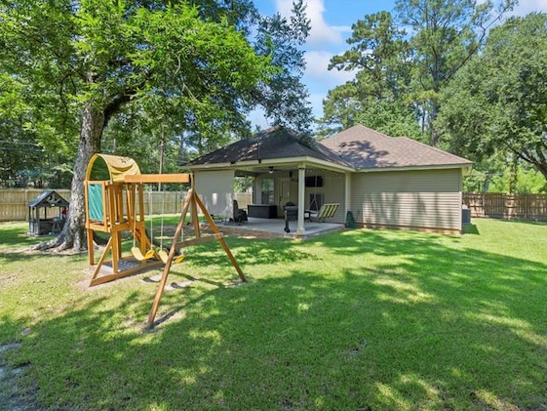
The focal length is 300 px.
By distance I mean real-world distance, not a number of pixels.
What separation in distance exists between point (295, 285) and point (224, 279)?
1211mm

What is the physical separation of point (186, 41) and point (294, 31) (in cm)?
388

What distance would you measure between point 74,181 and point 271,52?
573 cm

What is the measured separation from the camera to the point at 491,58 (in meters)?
16.9

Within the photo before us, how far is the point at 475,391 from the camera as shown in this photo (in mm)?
2340

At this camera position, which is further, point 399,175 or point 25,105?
point 399,175

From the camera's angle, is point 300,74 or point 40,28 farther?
point 300,74

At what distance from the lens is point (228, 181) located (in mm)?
10964

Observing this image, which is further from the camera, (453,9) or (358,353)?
(453,9)

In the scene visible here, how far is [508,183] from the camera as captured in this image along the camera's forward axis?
26497mm

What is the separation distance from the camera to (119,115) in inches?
367

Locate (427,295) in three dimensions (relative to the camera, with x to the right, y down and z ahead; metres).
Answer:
(2.21, 1.29, 4.42)

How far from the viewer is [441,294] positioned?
4.47 metres

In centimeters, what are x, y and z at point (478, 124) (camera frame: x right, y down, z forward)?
(1086, -430, 1644)

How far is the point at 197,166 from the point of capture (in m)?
11.5

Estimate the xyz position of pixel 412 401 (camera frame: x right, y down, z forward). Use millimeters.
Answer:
(1001, 1413, 2204)

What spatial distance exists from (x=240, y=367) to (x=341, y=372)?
849 millimetres

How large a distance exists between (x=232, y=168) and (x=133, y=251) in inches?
260

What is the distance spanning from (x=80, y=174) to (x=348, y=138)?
12180 mm

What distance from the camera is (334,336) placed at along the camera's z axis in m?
3.15

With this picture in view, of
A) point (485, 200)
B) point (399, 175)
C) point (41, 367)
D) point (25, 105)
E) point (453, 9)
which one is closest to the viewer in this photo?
point (41, 367)

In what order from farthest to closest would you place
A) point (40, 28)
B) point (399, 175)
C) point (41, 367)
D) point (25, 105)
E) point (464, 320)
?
point (399, 175) → point (25, 105) → point (40, 28) → point (464, 320) → point (41, 367)

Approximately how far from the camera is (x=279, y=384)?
2.35 metres
